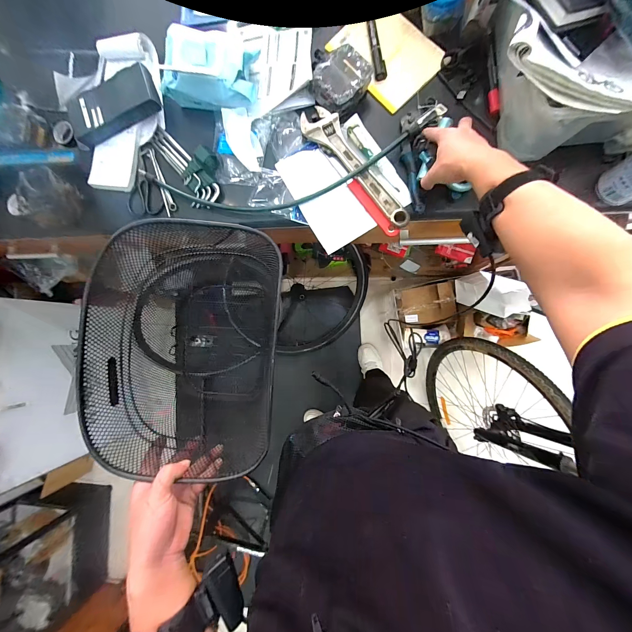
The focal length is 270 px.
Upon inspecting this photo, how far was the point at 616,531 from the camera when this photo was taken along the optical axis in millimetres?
140

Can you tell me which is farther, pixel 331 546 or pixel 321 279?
pixel 321 279

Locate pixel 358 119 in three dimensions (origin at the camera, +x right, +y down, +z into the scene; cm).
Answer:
(8.4, -38.5, 53.8)

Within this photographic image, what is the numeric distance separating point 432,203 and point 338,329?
36.62 inches

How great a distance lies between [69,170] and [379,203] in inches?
26.56

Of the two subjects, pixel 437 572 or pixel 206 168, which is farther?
pixel 206 168

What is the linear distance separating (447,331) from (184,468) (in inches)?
42.62

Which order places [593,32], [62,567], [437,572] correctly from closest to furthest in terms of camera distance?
[437,572] < [593,32] < [62,567]

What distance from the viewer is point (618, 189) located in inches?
17.60

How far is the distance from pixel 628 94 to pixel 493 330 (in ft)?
2.707

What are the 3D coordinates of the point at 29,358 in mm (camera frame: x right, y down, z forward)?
(-1041, 153, 998)

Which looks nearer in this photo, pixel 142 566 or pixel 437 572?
pixel 437 572

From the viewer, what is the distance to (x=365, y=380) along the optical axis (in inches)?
34.49

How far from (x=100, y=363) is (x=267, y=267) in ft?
2.820

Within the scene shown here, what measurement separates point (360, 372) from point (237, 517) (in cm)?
102.8

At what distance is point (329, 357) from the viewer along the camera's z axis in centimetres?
141.0

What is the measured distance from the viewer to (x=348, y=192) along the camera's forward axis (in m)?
0.546

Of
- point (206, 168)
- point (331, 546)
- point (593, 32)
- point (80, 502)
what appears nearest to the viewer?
point (331, 546)

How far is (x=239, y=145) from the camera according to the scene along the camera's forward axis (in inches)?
22.08

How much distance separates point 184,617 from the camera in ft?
0.973

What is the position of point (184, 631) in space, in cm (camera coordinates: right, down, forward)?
(-13.9, 33.5, 29.2)

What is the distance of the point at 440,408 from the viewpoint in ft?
4.144

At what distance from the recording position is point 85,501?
1.562m
